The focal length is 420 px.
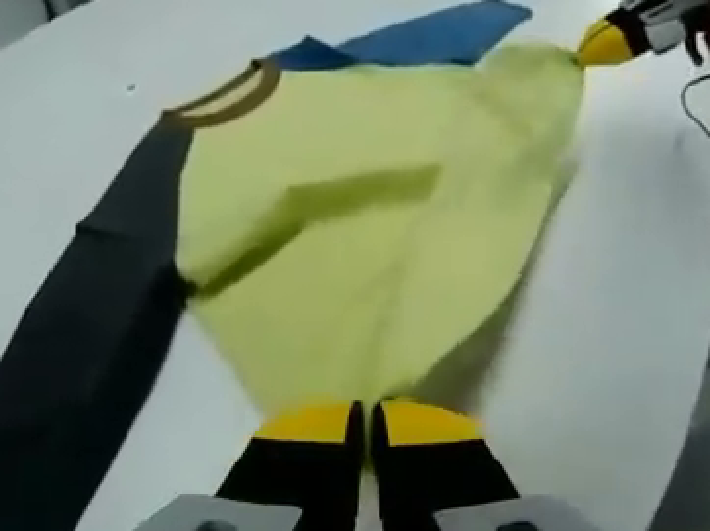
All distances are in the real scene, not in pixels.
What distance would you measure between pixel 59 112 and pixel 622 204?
594mm

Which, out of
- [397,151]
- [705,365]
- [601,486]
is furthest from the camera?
[397,151]

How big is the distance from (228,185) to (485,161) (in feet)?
0.627

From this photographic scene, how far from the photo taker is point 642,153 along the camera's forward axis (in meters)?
0.324

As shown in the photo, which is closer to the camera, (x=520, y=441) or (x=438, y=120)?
(x=520, y=441)

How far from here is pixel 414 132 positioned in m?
0.328

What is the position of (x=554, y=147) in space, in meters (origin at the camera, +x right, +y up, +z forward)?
(0.155, 0.088, 0.288)

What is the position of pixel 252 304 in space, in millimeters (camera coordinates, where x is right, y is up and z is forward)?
(-60, -24, 238)

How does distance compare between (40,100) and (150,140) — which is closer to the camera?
(150,140)

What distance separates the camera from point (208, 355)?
0.224 metres

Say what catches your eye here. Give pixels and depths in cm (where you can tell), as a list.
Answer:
- dark sleeve (61, 388): 20.1 cm
- white desk (12, 95)
- garment (365, 212): 27.5 cm

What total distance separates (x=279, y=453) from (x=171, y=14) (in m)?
0.696

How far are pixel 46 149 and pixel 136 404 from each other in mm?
312

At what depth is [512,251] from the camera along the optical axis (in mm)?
237

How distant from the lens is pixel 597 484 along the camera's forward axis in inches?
6.75

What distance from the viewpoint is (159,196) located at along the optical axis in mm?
290

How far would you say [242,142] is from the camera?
32.5 cm

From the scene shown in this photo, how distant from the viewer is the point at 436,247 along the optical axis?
0.245 meters
